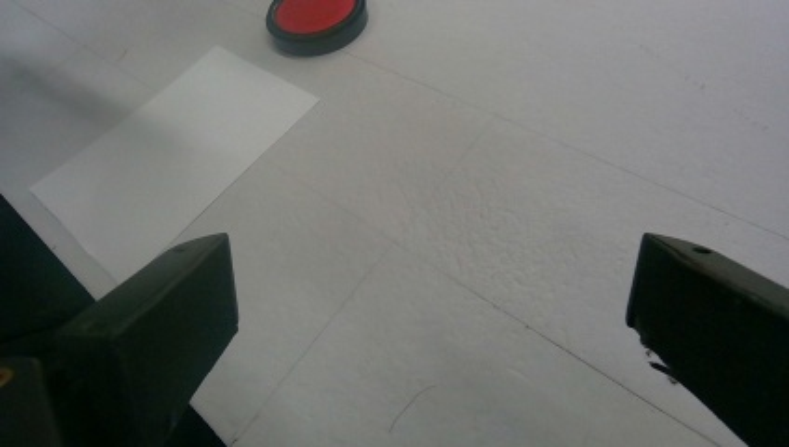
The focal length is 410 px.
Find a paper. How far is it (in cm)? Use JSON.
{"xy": [129, 190], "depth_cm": 23.0}
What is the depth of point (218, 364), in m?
0.173
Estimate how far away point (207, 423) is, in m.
0.163
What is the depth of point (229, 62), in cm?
27.4
